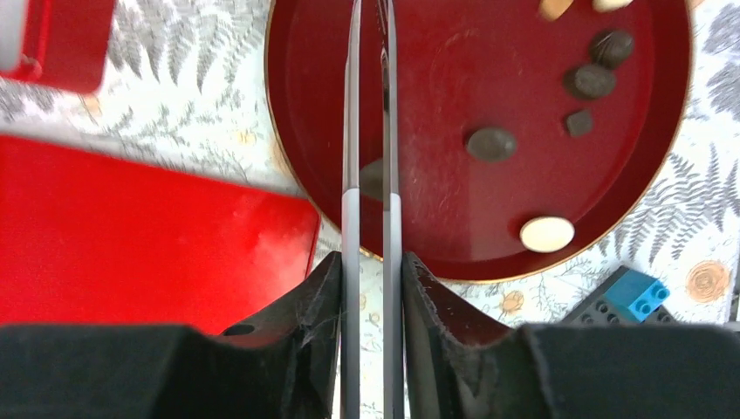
Operator: I'm trying to figure out which is farther from the gripper's fingertips, the dark grey studded plate at (x=598, y=310) or the round dark-red tray at (x=454, y=78). Which is it?
Robot: dark grey studded plate
Operator: Horizontal position check: is the flat glossy red lid at (x=132, y=236) right or left of the dark grey studded plate at (x=598, y=310) in the image?
Robot: left
Operator: Does a forward translation of 40 millimetres carry the gripper's fingertips past the point level with the flat glossy red lid at (x=132, y=236)? Return a boolean.
Robot: false
Operator: Looking from the flat glossy red lid at (x=132, y=236) in the image, is the dark grey studded plate at (x=598, y=310) up or down?
Robot: down
